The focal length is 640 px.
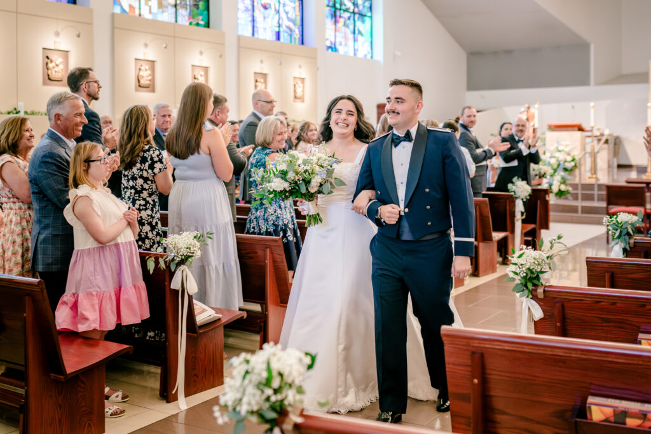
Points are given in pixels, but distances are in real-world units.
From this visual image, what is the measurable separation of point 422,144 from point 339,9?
1588 centimetres

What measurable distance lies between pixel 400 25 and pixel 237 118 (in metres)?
7.83

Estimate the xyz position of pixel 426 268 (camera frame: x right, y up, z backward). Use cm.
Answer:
(52, -27, -332)

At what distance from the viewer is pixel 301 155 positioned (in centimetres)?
368

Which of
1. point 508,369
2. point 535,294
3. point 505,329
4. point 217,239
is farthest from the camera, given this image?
point 505,329

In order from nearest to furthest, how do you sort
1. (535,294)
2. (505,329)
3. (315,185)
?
(535,294)
(315,185)
(505,329)

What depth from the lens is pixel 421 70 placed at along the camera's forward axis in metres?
21.5

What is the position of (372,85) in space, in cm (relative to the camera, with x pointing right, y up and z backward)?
(142, 395, -1930)

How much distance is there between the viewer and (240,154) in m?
5.29

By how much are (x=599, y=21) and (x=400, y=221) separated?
21733mm

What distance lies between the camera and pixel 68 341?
3615mm

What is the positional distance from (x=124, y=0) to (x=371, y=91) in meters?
8.48

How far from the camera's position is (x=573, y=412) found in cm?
205

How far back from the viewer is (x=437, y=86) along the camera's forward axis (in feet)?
73.9

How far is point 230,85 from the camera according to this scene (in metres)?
14.9

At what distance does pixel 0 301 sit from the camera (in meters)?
3.17

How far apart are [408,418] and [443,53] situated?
2071 cm

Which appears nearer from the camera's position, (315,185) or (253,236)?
(315,185)

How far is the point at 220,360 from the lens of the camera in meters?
4.23

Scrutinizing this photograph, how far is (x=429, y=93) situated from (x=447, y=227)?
1923cm

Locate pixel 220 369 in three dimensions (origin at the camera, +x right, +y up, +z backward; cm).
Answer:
(-69, -100, -423)

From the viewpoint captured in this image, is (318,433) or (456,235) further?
(456,235)
